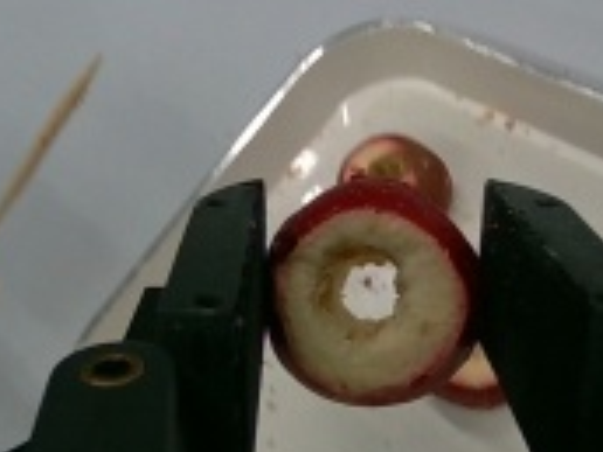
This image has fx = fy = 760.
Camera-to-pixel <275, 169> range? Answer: Approx. 229 millimetres
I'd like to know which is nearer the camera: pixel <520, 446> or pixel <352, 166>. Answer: Pixel <520, 446>
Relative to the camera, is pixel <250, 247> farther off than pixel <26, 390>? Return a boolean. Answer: False
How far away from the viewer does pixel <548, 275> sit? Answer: Approx. 78 millimetres
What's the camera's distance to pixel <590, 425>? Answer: Approx. 72 millimetres
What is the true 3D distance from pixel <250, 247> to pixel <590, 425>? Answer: Approx. 40 millimetres
